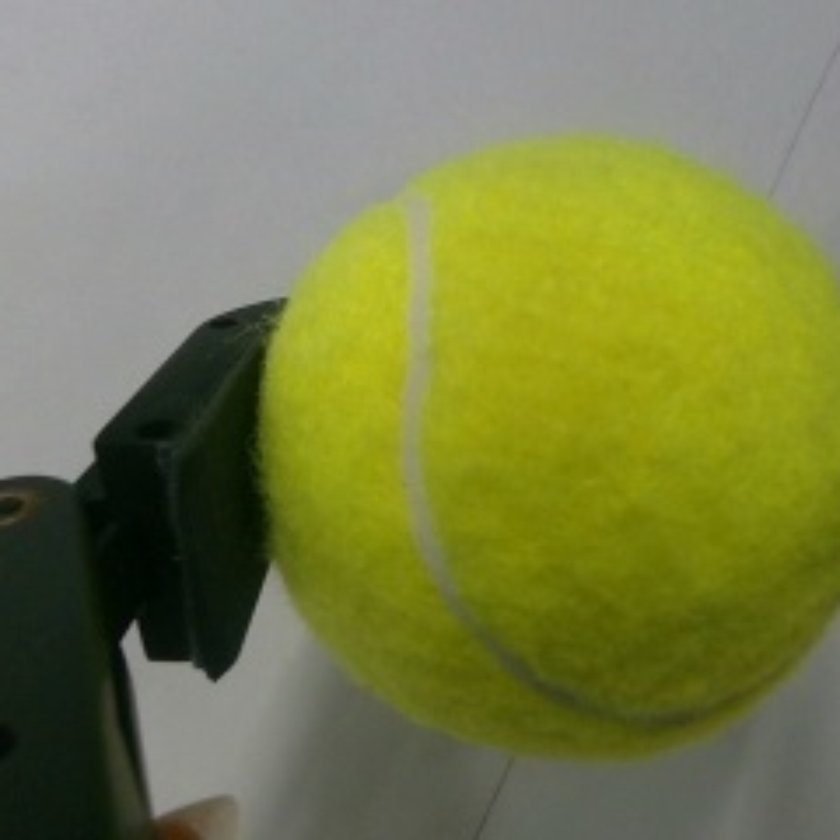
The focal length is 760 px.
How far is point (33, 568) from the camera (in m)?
0.066
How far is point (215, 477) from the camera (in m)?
0.078
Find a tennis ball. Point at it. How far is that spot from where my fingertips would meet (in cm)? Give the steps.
Where the fingertips would meet: at (533, 387), depth: about 10.8 cm
Tennis ball: at (568, 418), depth: about 5.0 cm
Ahead = object depth - fingertip depth = 5.0 - 10.8 = -5.8 cm
Right of the fingertips: about 0.0 cm
Down from the fingertips: about 0.5 cm
Straight-line distance = sqrt(ahead^2 + right^2 + down^2) = sqrt((-5.8)^2 + 0.0^2 + 0.5^2) = 5.8 cm
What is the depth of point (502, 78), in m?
0.183
